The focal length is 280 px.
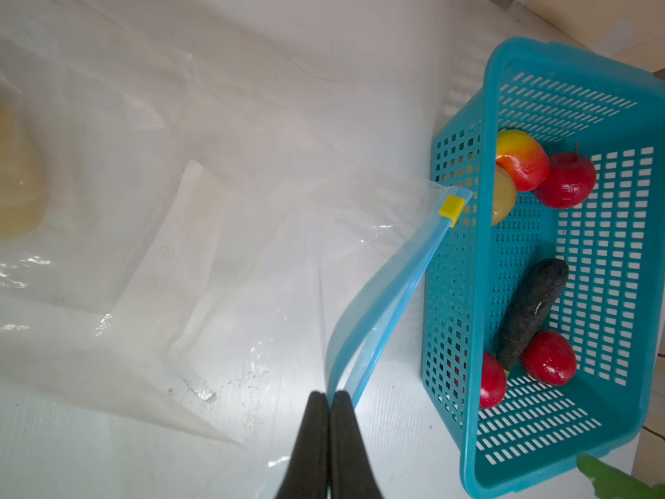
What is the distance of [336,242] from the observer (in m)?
0.283

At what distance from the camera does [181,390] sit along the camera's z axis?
24.7 cm

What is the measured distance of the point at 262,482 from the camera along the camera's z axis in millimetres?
281

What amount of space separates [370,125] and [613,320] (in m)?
0.355

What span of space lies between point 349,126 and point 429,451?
0.376 m

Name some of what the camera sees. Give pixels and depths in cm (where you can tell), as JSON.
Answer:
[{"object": "turquoise basket", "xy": [493, 129], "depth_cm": 20.5}, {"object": "yellow slider", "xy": [451, 206]}, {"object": "red-yellow fruit", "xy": [523, 159], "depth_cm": 29.8}, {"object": "clear zip-top bag", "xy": [190, 259]}, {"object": "eggplant", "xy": [531, 311], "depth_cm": 34.5}, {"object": "blue zipper", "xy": [389, 302]}]

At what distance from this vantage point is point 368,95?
0.280m

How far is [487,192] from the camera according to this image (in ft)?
0.684

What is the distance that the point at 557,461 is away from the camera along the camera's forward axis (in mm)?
271

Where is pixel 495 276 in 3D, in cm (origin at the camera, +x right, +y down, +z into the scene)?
(20.9, 3.3, 35.9)

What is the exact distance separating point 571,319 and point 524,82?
290 mm

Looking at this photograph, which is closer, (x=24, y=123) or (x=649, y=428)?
(x=24, y=123)

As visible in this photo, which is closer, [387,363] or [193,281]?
[193,281]

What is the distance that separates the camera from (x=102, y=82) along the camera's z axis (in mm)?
208

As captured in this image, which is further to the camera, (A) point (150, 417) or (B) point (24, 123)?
(A) point (150, 417)

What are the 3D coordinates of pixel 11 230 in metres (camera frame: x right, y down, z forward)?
(-0.233, -0.013, 0.197)

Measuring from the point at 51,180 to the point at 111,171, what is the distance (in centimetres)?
3.8

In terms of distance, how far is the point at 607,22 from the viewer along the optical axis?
36.2 centimetres
